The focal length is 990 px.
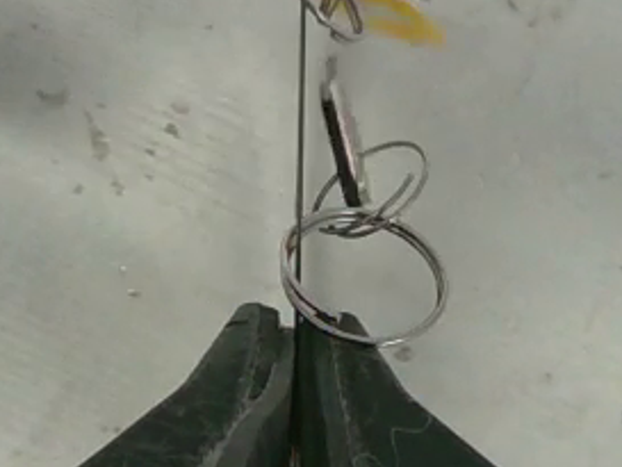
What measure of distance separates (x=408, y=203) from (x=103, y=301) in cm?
9.2

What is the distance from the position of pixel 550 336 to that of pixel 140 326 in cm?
12.0

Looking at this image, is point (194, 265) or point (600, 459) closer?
point (194, 265)

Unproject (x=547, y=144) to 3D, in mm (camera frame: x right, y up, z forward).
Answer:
(65, 25, 271)

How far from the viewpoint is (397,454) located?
85 mm

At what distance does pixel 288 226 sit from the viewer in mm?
280

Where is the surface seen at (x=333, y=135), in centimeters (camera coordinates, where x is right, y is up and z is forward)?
(0.6, 2.7, 26.6)

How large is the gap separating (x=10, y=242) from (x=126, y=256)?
33 mm

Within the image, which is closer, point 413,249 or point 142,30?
point 142,30

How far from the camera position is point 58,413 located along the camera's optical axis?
301 mm

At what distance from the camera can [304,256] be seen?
0.284 m

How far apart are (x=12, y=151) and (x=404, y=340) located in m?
0.124

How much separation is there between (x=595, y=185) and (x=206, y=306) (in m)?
0.116

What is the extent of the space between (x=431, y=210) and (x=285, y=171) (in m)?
0.042

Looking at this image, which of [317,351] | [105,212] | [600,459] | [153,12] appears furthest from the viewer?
[600,459]

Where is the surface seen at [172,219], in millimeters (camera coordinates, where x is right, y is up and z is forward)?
(-39, 4, 279)

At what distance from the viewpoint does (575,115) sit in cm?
26.8

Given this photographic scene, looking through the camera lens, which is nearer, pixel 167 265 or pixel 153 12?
pixel 153 12

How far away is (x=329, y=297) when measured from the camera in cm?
28.9

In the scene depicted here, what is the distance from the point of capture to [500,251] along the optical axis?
0.928 ft

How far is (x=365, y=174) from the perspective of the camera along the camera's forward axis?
274mm

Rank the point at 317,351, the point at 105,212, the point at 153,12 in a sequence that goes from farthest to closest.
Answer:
the point at 105,212 > the point at 153,12 > the point at 317,351

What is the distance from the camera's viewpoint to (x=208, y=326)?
291 mm
